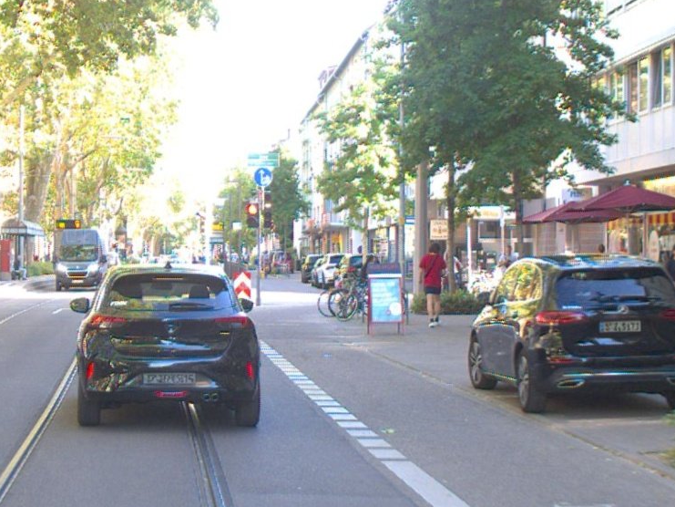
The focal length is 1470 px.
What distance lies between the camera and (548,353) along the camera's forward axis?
15.0 meters

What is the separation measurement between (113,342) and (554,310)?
4.77 metres

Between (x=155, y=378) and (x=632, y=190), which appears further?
(x=632, y=190)

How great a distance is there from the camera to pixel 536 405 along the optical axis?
15342 millimetres

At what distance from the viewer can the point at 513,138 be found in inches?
1170

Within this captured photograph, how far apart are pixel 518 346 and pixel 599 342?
3.98 feet

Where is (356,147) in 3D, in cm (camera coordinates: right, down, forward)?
(78, -420, 6150)

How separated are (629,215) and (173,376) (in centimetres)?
2495

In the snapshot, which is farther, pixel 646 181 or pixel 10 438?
pixel 646 181

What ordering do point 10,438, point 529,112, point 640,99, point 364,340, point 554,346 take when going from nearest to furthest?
point 10,438, point 554,346, point 364,340, point 529,112, point 640,99

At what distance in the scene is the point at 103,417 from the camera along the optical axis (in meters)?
13.0

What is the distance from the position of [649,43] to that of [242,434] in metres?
25.4

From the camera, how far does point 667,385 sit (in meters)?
15.3

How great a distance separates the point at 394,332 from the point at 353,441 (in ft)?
55.9

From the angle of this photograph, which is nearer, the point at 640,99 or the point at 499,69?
the point at 499,69

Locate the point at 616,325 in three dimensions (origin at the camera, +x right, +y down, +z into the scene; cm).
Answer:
(277, 69, 1497)

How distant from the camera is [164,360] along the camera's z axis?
12666 mm

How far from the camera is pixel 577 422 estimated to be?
14.6m

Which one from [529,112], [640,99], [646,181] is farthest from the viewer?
[646,181]

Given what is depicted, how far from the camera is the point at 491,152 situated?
2987cm

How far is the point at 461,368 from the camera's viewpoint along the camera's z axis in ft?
67.8

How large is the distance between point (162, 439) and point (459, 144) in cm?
2045

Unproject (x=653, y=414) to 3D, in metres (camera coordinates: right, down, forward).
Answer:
(3.13, 1.53, 14.97)
